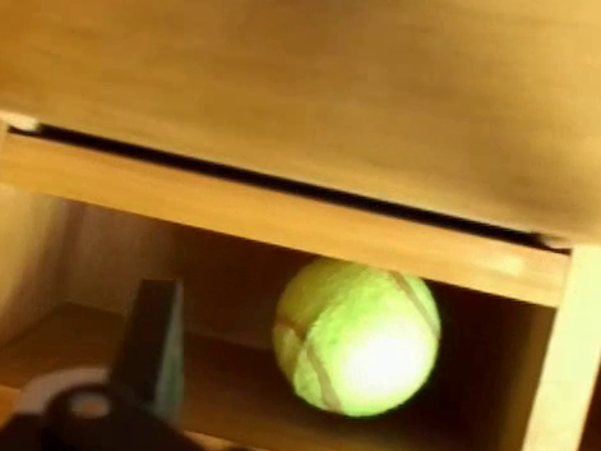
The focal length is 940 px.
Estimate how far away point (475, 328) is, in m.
0.391
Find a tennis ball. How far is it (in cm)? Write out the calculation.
Location: (355, 320)
Edge pixels: (274, 323), (434, 356)
Size in pixels = sqrt((434 - 274)^2 + (356 - 323)^2) = 163 px
True size: about 5.8 cm
Depth = focal length * true size / size in pixels = 940 * 5.8 / 163 = 33.4 cm
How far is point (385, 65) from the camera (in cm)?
17.8
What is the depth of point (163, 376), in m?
0.129
